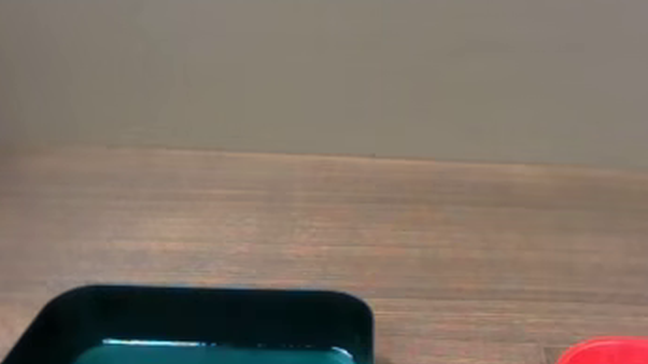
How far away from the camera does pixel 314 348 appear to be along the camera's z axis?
35.7 centimetres

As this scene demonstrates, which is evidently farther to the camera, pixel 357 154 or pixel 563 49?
pixel 357 154

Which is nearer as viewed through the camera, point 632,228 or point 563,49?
point 632,228

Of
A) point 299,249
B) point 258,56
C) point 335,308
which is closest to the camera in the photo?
point 335,308

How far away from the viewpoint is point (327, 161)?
2.012 feet

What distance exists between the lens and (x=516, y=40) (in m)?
0.544

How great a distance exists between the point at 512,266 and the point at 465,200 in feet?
0.342

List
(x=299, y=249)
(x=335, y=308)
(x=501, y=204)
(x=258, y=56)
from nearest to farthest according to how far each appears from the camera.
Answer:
(x=335, y=308) < (x=299, y=249) < (x=501, y=204) < (x=258, y=56)

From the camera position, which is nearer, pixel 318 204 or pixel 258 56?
pixel 318 204

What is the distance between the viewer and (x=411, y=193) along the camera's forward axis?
1.791 ft

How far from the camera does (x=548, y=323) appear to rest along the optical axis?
379mm

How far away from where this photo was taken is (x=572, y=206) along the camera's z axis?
517 millimetres

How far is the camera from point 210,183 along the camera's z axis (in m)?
0.571

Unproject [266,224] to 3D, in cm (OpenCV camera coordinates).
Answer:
(-4.7, 3.6, 50.0)

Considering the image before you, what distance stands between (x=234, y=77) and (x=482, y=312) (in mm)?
339

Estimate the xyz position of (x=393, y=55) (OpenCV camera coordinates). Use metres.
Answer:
(0.064, -0.116, 0.566)

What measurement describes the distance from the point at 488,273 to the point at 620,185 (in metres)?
0.208

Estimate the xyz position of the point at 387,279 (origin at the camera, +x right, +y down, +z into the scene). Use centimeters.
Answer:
(4.5, 7.0, 42.9)

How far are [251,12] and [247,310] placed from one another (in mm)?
315

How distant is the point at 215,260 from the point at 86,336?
0.115 metres

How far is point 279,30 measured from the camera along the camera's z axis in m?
0.572

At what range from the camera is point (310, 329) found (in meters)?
0.354

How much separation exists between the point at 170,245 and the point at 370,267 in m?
0.158
